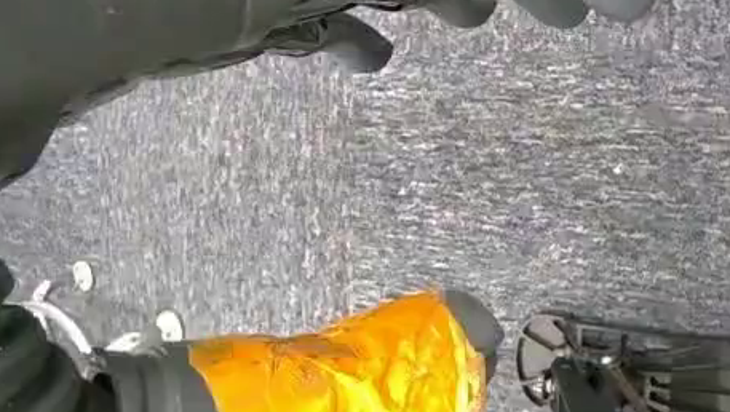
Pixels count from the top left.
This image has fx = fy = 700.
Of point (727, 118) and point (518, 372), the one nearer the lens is point (727, 118).
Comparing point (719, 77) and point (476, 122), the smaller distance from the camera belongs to point (719, 77).
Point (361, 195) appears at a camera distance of 65.7 cm.
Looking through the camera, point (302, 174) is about 69.6 cm away.
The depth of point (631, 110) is 49.7 cm.
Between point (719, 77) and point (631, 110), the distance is 6.6 cm.
